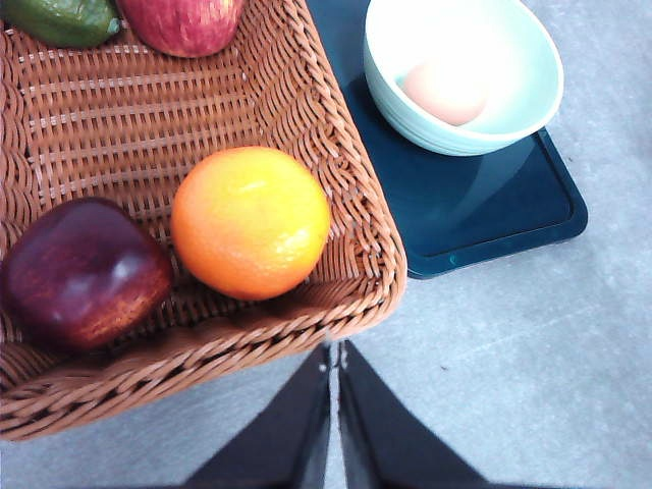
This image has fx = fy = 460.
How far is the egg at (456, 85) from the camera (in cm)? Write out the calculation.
True size ≈ 5.8 cm
Opposite edges: (420, 64), (485, 103)
Size in the image = √((485 − 420)² + (103 − 64)²) = 76 px
Distance = focal length × true size / size in the image = 460 × 5.8 / 76 = 35.1 cm
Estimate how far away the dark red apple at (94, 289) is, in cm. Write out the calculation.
True size ≈ 5.6 cm
Opposite edges: (28, 229), (132, 325)
Size in the image = √((132 − 28)² + (325 − 229)²) = 142 px
Distance = focal length × true size / size in the image = 460 × 5.6 / 142 = 18.1 cm
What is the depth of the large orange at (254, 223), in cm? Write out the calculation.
True size ≈ 7.3 cm
Opposite edges: (181, 183), (318, 258)
Size in the image = √((318 − 181)² + (258 − 183)²) = 156 px
Distance = focal length × true size / size in the image = 460 × 7.3 / 156 = 21.5 cm
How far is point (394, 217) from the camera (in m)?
0.307
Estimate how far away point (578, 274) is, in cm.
33.3
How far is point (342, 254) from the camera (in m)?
0.245
